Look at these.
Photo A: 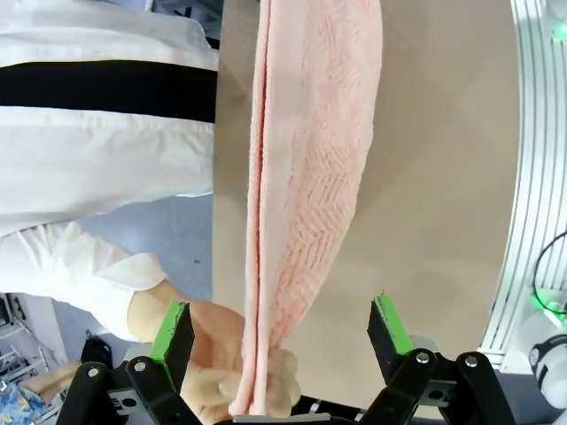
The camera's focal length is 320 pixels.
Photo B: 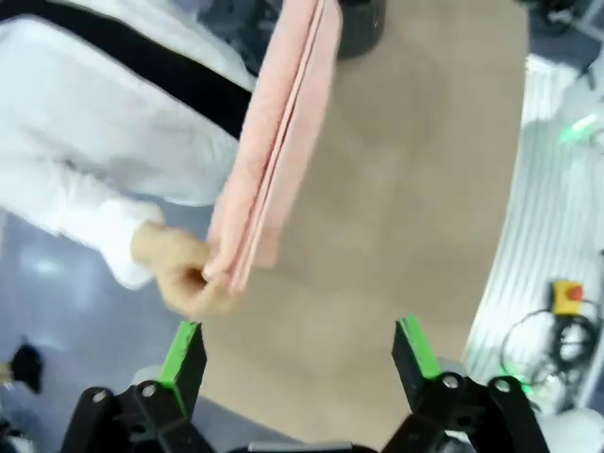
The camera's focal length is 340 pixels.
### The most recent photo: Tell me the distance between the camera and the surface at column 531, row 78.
The camera is 73.4 cm from the surface at column 531, row 78.

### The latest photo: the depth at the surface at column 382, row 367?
Roughly 65.6 cm.

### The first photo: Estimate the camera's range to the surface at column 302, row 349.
The camera is 66.6 cm from the surface at column 302, row 349.

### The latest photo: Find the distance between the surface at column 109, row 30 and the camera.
It's roughly 38.9 cm from the lens.

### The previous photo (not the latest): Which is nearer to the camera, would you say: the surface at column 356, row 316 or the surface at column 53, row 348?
The surface at column 356, row 316 is closer.

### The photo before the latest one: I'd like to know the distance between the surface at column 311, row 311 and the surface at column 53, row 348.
It comes to 374.0 cm.

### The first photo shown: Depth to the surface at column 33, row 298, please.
The camera is 281.1 cm from the surface at column 33, row 298.

